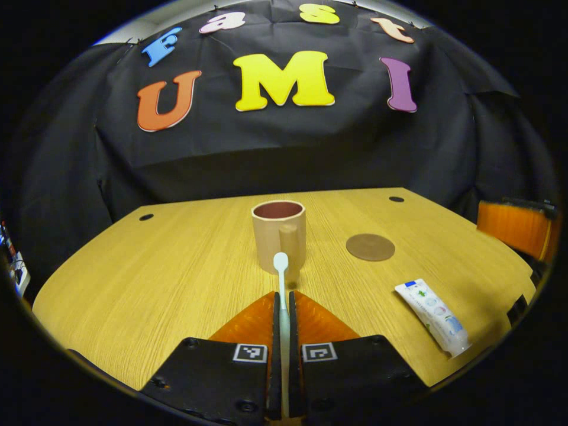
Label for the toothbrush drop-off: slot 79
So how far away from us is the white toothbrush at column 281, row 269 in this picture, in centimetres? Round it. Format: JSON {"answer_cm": 17}
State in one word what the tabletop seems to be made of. wood
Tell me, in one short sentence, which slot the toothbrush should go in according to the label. The toothbrush should go in slot 79.
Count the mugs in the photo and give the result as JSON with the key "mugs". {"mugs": 1}
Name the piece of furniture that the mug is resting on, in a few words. a wooden table
